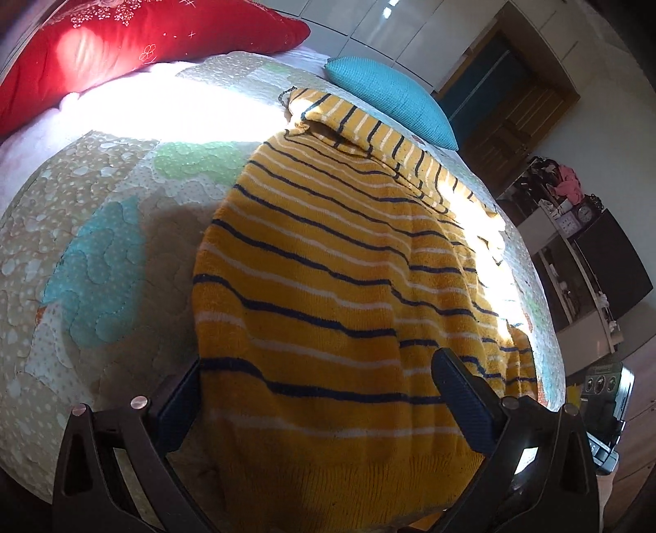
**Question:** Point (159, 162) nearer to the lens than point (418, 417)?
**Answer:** nope

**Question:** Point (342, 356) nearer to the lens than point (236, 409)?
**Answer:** nope

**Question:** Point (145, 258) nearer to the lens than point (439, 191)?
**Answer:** yep

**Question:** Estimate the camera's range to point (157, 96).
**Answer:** about 0.199 meters

